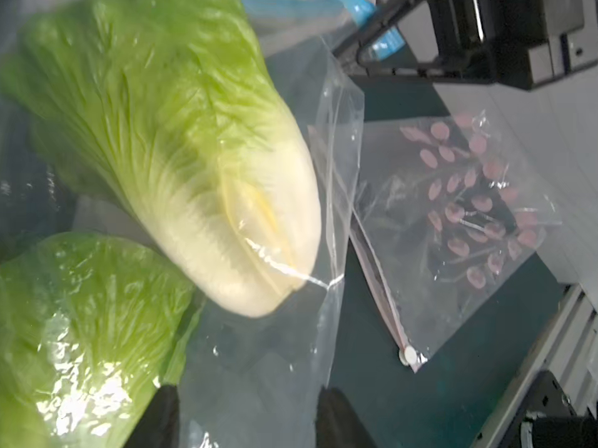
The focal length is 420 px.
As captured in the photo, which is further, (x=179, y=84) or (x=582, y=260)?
(x=582, y=260)

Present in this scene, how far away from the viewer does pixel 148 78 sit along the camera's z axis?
0.427ft

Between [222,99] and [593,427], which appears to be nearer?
[222,99]

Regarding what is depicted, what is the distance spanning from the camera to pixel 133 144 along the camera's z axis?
12.9 centimetres

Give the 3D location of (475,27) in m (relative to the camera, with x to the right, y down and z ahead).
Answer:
(0.081, -0.087, 0.200)

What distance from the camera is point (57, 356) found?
140 mm

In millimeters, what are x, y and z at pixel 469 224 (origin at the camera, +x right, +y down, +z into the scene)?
(212, -4, 571)

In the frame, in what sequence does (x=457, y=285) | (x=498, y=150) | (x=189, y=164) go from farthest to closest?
(x=498, y=150) → (x=457, y=285) → (x=189, y=164)

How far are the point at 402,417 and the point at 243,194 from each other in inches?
13.99

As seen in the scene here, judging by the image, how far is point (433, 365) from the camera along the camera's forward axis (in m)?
0.47

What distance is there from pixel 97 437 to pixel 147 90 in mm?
110

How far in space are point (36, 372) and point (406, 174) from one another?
45.5 centimetres

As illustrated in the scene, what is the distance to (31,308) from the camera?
0.461 feet

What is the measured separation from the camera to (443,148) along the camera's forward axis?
22.99 inches

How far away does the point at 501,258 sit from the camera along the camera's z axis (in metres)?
0.58

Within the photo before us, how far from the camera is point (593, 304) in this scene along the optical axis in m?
0.73

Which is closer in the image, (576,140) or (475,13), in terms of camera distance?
(475,13)

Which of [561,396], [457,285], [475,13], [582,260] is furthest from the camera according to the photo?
[582,260]

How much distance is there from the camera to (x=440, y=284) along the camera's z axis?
51.1 cm

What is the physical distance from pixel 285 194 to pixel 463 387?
1.377ft

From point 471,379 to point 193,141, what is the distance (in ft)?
1.53

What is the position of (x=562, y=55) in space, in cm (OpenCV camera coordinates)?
(11.1, -6.8, 18.8)

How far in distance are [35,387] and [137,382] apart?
0.03 meters
